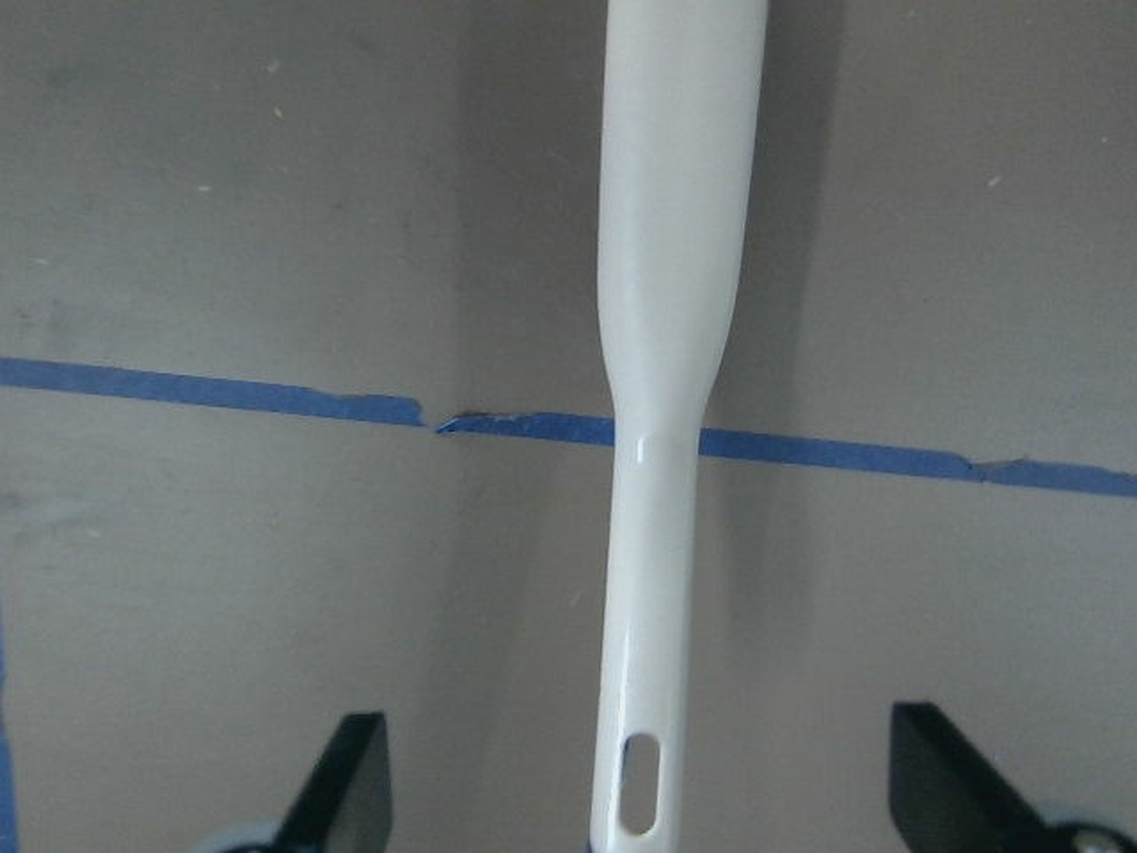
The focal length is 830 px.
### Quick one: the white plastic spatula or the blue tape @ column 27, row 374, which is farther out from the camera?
That would be the blue tape.

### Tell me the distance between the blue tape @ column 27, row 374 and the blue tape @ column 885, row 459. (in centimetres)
It comes to 29.1 centimetres.

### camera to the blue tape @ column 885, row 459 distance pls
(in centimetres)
Approximately 28.3 centimetres.

